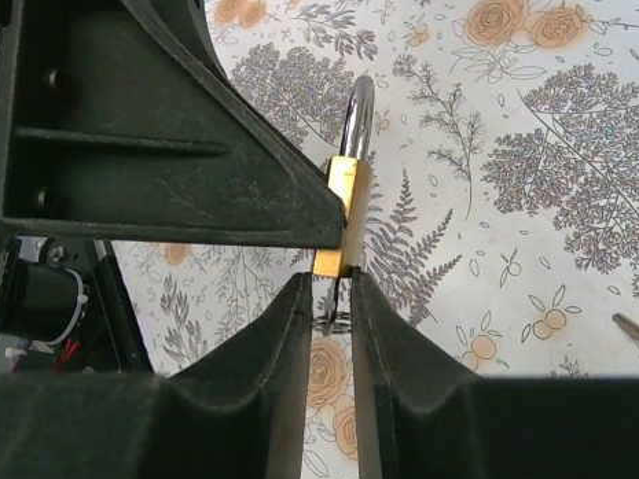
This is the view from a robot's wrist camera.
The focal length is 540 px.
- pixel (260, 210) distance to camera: 13 centimetres
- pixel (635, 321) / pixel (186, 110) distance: 20 centimetres
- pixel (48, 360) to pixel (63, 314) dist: 7 centimetres
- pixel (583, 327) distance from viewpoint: 24 centimetres
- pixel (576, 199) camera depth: 26 centimetres
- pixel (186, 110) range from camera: 13 centimetres
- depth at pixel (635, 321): 23 centimetres
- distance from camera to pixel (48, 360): 49 centimetres
